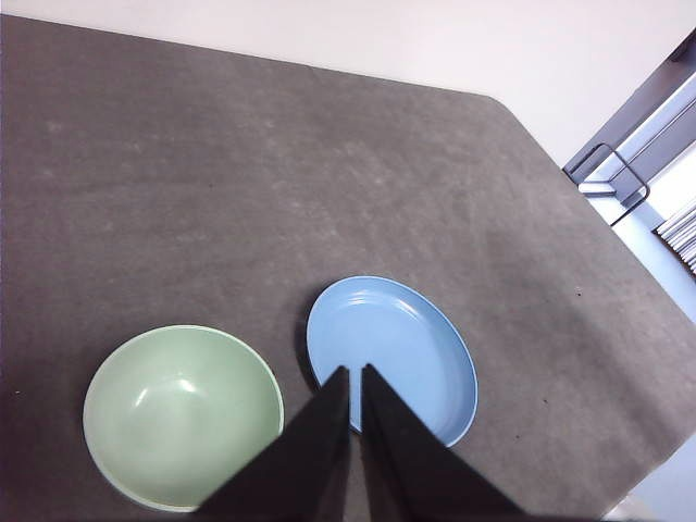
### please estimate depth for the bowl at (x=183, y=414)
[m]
approx. 0.396 m

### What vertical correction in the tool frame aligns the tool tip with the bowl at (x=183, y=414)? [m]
0.182 m down

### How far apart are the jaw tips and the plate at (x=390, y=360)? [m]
approx. 0.413 m

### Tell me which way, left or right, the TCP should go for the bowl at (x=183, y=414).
left

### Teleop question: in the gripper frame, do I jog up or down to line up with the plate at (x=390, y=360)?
down

